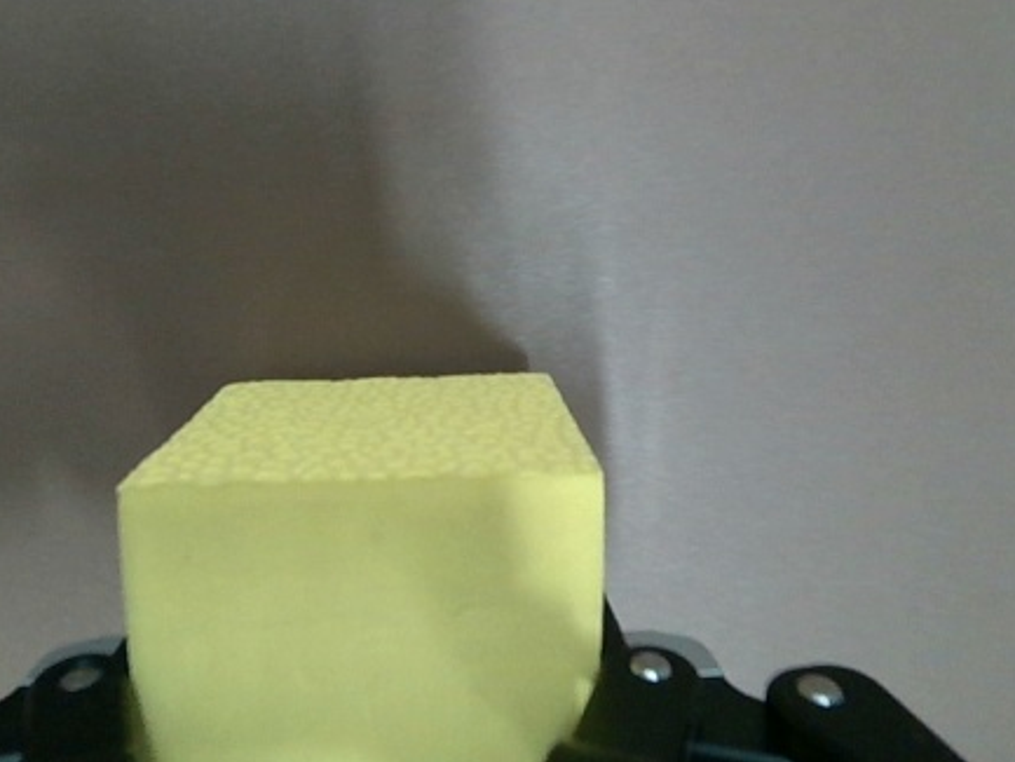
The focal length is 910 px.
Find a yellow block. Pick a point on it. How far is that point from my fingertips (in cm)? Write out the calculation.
Where the fingertips would meet: pixel (388, 589), depth: about 16.4 cm
Yellow block: pixel (362, 561), depth: about 10.7 cm
Forward = object depth - fingertip depth = 10.7 - 16.4 = -5.7 cm
Right of the fingertips: about 0.1 cm
Down from the fingertips: about -2.4 cm
Straight-line distance = sqrt(forward^2 + right^2 + down^2) = sqrt((-5.7)^2 + 0.1^2 + (-2.4)^2) = 6.2 cm
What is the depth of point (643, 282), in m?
0.178
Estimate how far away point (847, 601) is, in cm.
18.6
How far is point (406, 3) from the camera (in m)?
0.170
